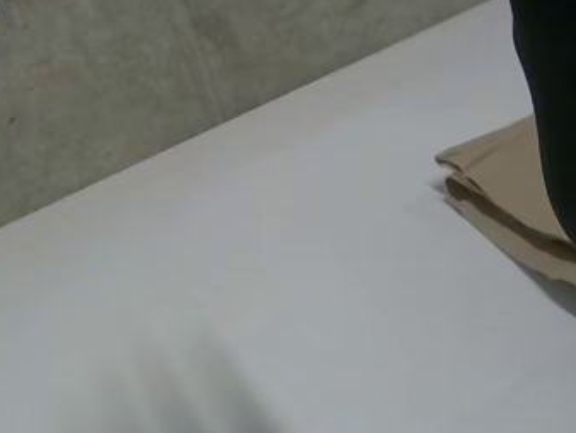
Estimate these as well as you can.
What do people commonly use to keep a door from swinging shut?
A doorstop
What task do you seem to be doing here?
I seem to be handling something on the white table, perhaps the brown item, though the exact task isn't clear.
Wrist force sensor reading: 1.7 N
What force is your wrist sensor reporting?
The wrist sensor is reporting 1.7 N.
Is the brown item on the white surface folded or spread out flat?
It appears to be folded, with layers showing at its edge.
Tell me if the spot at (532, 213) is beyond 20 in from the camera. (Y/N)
N.
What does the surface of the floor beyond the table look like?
Mottled, with faint streaks
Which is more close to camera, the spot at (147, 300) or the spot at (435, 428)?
The spot at (435, 428).
